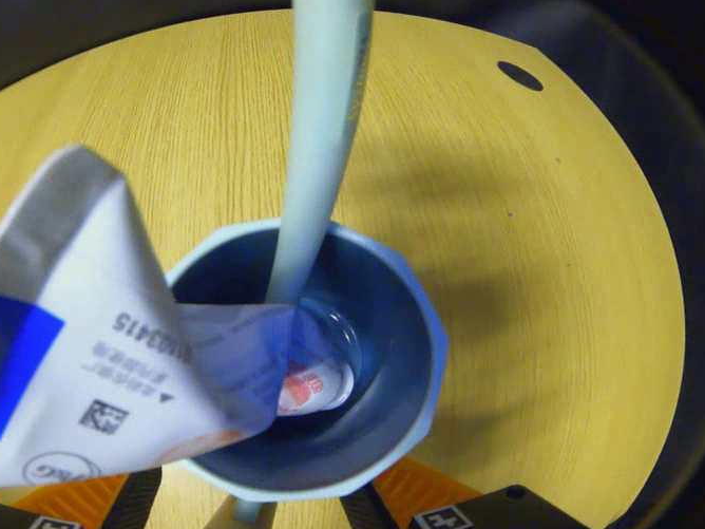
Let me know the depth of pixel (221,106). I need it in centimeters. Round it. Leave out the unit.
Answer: 22
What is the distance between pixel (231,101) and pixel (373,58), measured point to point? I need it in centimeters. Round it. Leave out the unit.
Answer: 14
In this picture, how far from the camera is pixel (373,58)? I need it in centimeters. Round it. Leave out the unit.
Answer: 26
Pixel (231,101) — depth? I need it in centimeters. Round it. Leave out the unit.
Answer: 22
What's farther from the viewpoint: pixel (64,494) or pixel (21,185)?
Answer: pixel (21,185)
